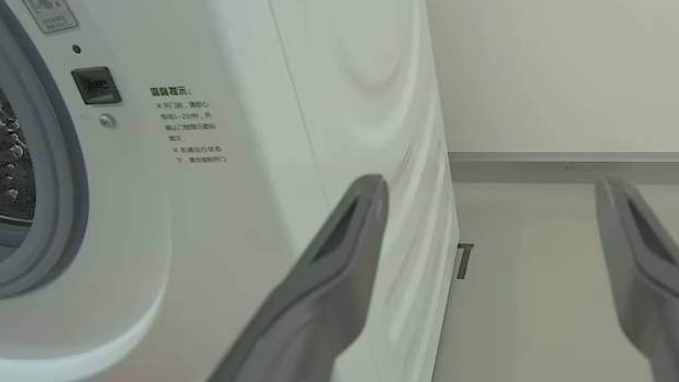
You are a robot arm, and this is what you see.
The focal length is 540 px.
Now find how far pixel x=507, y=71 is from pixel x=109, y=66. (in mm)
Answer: 629 millimetres
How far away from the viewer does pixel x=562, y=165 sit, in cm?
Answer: 94.7 centimetres
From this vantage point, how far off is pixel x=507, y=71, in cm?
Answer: 79.8 centimetres
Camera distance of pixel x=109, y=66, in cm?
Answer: 30.9 centimetres
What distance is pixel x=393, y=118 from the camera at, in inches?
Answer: 19.4 inches
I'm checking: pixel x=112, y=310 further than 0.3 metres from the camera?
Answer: yep
